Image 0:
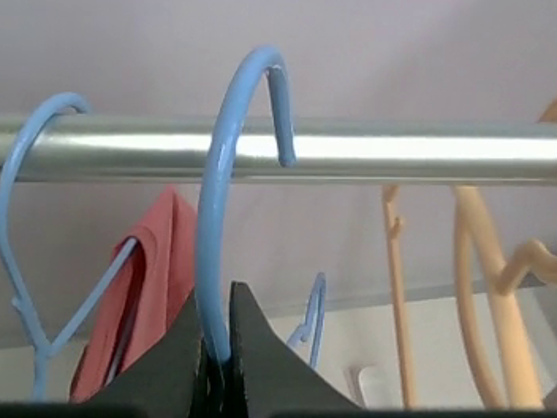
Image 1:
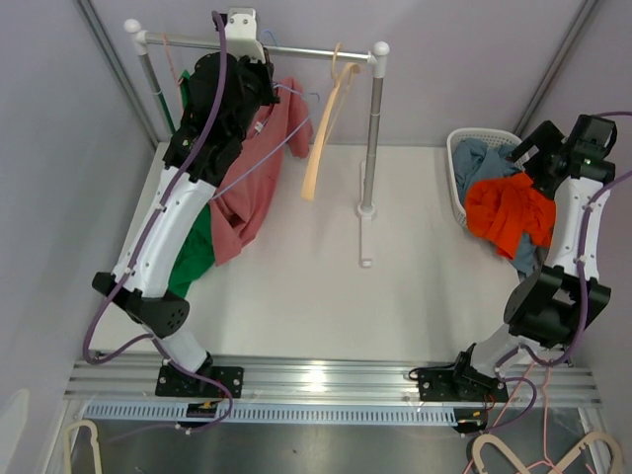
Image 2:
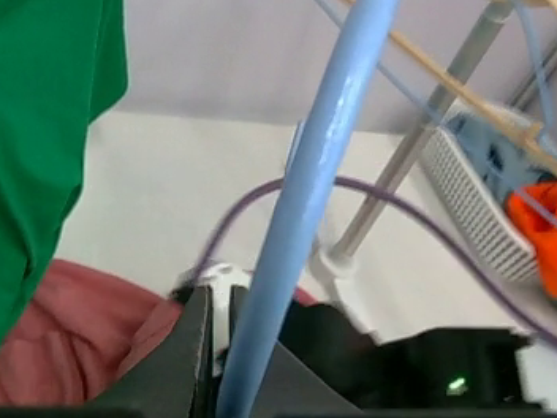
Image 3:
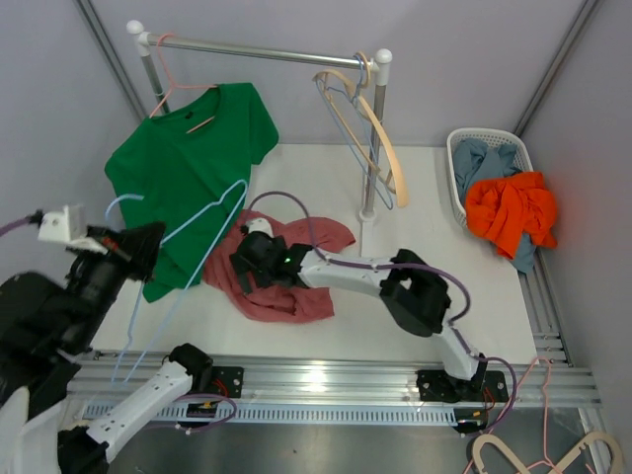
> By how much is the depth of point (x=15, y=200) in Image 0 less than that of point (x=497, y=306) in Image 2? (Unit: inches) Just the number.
13.5
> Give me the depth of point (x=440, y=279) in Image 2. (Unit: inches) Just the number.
34.2
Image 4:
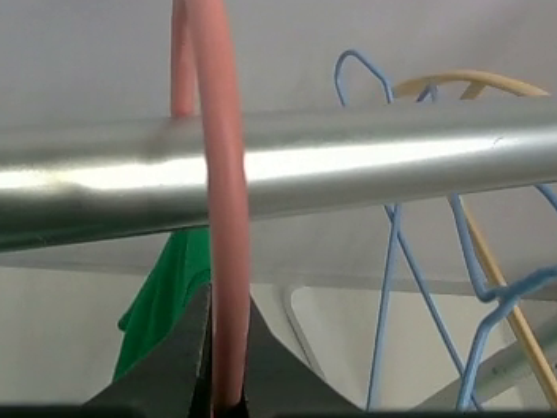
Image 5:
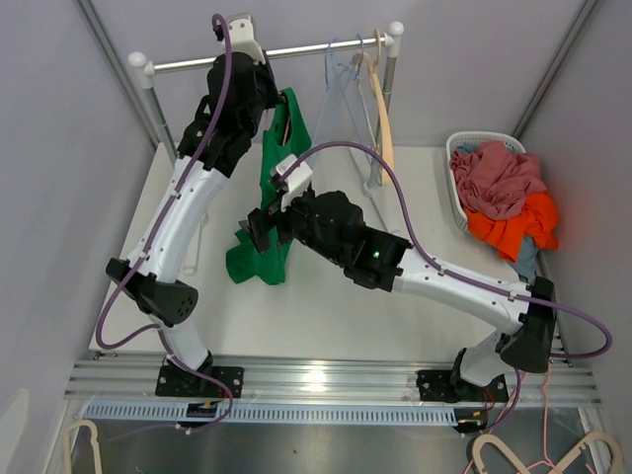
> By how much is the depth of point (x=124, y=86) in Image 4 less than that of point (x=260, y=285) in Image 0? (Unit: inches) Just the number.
9.5
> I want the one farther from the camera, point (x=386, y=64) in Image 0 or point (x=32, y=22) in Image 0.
point (x=386, y=64) in Image 0
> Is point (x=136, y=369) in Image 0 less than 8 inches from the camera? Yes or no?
Yes
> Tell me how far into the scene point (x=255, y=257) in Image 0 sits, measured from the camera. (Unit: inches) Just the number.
26.4
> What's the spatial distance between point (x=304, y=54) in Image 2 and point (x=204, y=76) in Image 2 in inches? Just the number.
6.1
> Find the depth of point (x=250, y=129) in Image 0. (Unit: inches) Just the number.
6.6
